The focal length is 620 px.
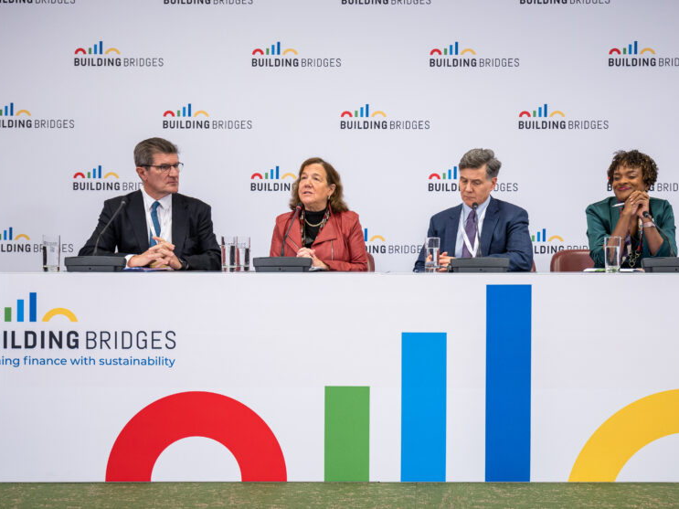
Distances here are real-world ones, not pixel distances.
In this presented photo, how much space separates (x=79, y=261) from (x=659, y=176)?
4103 mm

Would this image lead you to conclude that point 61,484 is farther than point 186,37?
No

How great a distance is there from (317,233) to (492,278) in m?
1.42

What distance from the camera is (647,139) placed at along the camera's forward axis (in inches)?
183

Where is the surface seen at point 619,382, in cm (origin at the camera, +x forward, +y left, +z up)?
(233, -108, -49)

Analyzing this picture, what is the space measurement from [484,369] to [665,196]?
3.08 meters

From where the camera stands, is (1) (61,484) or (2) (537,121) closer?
(1) (61,484)

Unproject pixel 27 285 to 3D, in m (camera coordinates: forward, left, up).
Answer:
(2.50, 1.20, -0.12)

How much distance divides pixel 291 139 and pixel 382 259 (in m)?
1.17

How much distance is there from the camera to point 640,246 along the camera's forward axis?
11.2 ft

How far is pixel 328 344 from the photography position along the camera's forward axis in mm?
2422

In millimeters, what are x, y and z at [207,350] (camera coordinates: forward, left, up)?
(2450, 506, -371)

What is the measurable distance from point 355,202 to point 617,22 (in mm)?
2442

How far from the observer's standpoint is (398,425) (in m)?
2.38

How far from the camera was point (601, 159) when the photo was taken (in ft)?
15.3

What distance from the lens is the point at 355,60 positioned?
4819 mm

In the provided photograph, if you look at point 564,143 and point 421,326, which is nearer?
point 421,326

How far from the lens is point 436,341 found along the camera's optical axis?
2.39 meters

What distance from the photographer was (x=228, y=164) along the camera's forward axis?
490cm

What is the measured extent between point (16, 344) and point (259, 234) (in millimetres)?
2529

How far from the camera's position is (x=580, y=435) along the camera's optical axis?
7.68ft
